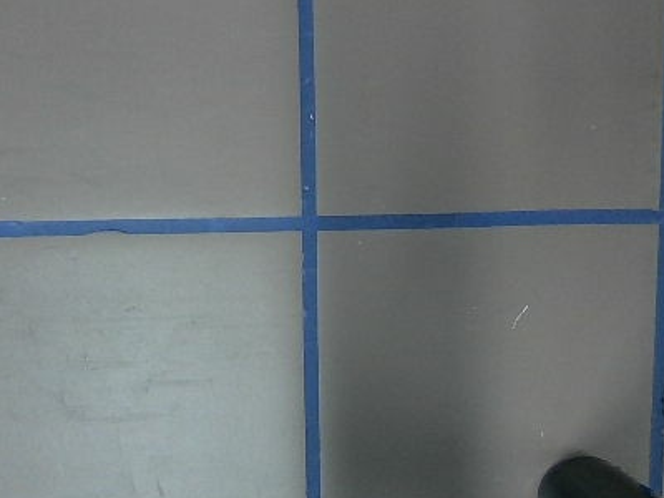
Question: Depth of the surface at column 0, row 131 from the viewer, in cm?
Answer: 50.0

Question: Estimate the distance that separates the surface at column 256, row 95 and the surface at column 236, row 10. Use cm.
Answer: 5.5

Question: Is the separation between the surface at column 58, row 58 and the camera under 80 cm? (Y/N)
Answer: Y

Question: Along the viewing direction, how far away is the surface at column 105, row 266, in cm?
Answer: 50.7

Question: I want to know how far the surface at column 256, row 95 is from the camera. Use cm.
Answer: 50.8

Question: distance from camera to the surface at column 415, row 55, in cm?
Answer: 51.2

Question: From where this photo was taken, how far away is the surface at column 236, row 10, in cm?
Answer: 50.5

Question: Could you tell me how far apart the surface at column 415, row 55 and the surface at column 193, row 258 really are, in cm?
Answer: 19.7

